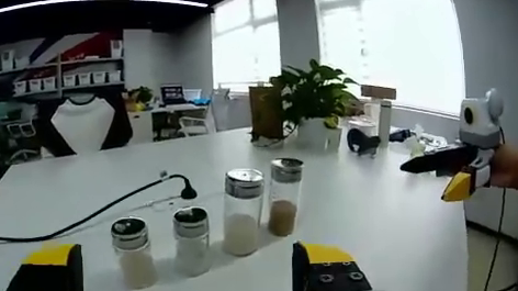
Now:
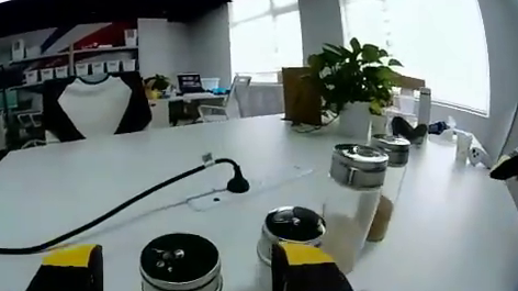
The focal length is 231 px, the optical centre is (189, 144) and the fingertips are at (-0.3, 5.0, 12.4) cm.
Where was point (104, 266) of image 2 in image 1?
[84, 262]
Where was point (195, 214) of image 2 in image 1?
[156, 214]
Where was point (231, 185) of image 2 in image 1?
[183, 193]
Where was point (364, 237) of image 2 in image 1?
[272, 232]
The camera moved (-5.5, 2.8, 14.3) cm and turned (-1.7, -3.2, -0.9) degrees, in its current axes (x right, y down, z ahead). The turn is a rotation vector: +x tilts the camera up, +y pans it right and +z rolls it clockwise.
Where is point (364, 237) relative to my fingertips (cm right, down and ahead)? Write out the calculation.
Same point in image 1: (272, 232)
Lens distortion: too large to triangulate
Estimated depth: about 15.5 cm
Right of the camera: about 16.4 cm
Down from the camera: about 8.7 cm
Offset = (right, down, depth) - fingertips = (16.4, 8.7, 15.5) - (-0.3, 5.0, 12.4) = (16.7, 3.7, 3.1) cm
Is that point where the fingertips would close? no
